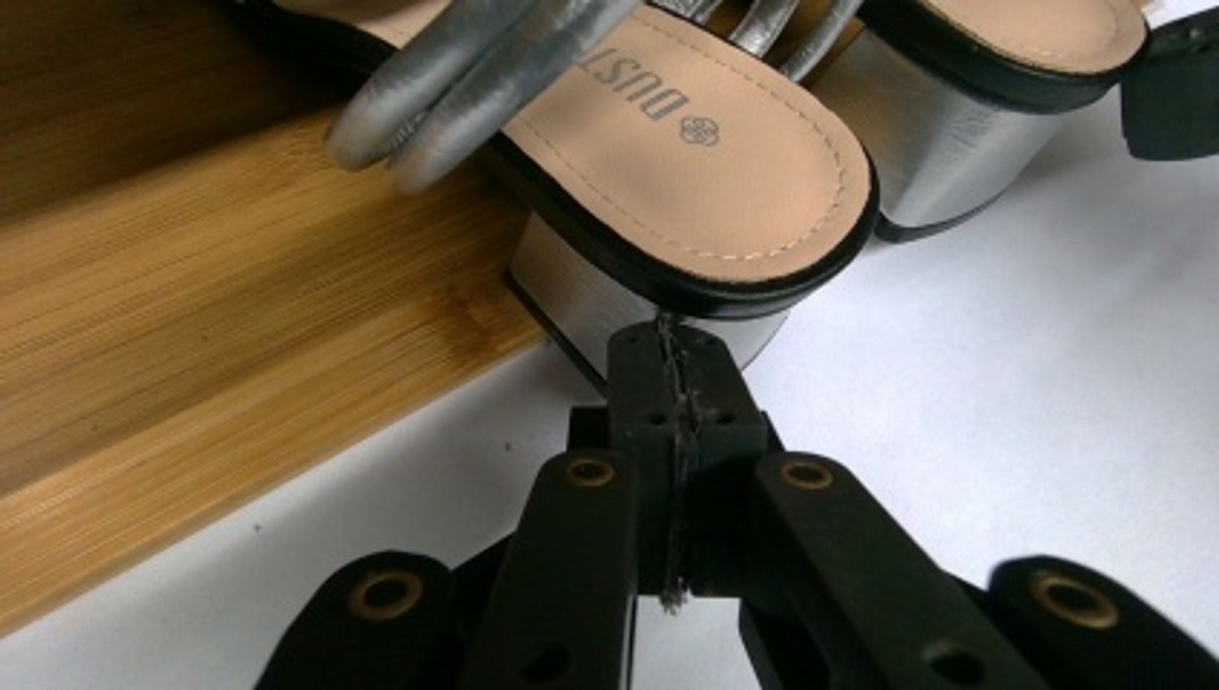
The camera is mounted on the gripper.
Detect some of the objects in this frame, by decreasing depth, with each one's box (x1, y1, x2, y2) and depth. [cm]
bamboo wooden board: [0, 0, 540, 635]; 13.1 cm
silver heeled sandal: [244, 0, 880, 380]; 9.8 cm

